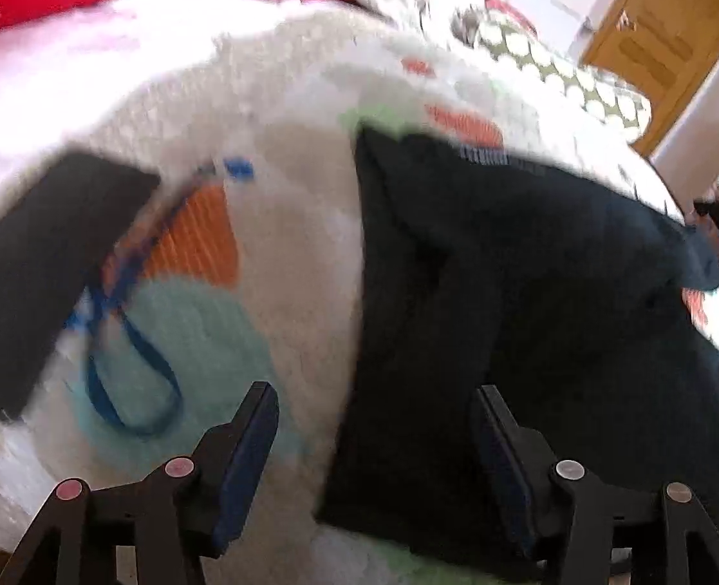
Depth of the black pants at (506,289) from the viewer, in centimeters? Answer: 20.3 cm.
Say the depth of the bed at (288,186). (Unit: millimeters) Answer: 232 mm.
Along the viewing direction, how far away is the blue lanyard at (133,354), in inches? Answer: 5.4 in.
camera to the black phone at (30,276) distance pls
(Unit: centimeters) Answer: 13.4 cm.
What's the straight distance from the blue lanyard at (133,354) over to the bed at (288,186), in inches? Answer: 5.4 in.
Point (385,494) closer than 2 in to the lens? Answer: No.
